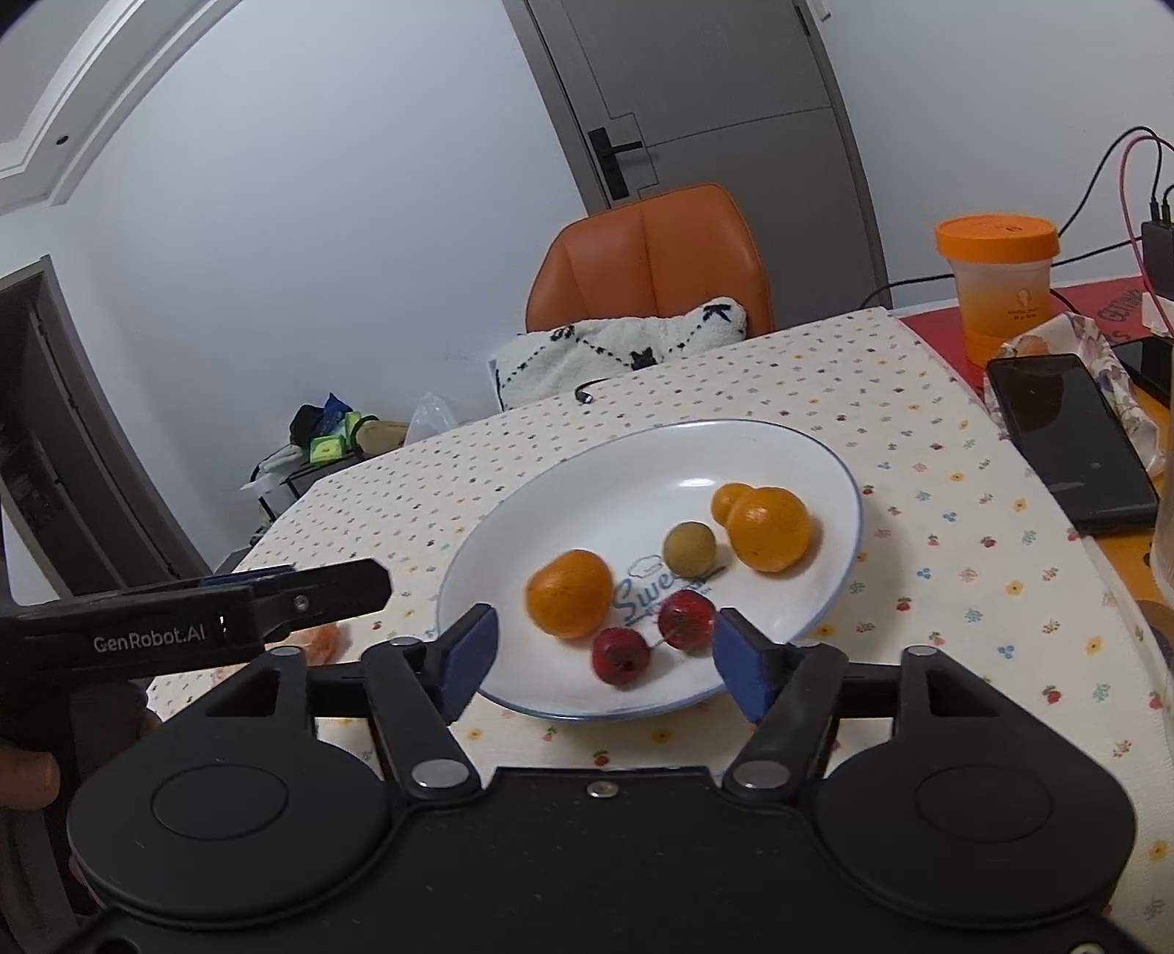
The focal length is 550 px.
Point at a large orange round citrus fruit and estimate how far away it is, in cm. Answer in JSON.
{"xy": [569, 601], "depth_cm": 23.2}
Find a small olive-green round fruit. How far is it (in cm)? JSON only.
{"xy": [688, 549], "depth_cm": 25.0}
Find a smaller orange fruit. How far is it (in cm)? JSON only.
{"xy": [726, 503], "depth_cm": 26.7}
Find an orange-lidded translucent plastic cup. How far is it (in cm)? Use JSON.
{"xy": [998, 287], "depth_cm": 29.0}
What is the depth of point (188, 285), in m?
1.713
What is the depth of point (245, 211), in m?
1.566
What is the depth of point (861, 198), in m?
1.427
